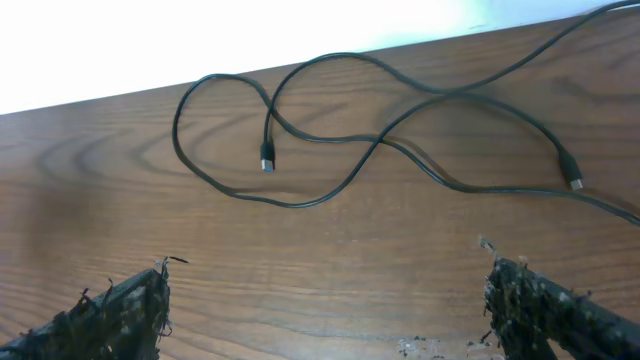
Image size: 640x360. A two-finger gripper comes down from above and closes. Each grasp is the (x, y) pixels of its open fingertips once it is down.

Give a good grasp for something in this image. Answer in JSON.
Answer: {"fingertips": [[255, 155], [281, 149]]}

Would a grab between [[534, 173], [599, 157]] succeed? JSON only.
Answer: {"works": true}

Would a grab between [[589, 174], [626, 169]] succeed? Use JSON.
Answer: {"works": false, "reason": "misses"}

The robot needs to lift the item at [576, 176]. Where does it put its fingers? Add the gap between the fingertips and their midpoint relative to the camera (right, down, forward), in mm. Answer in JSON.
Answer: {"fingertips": [[545, 169], [586, 159]], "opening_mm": 32, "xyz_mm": [216, -12, 279]}

